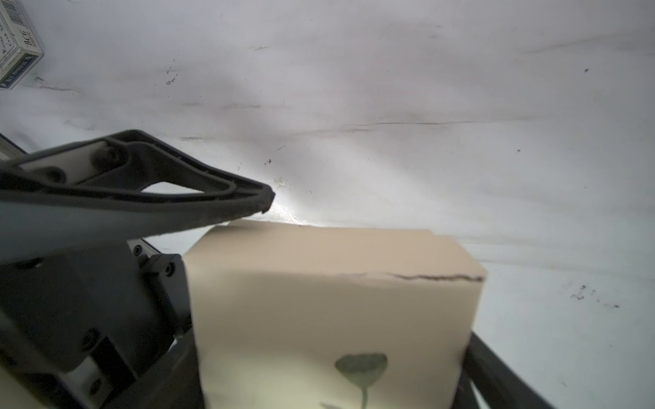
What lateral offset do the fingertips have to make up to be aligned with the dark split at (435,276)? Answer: right 3.3cm
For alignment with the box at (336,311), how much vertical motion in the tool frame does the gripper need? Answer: up 3.0cm
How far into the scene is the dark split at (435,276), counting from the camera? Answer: about 6.5cm
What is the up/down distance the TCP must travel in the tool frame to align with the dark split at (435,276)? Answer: up 3.9cm
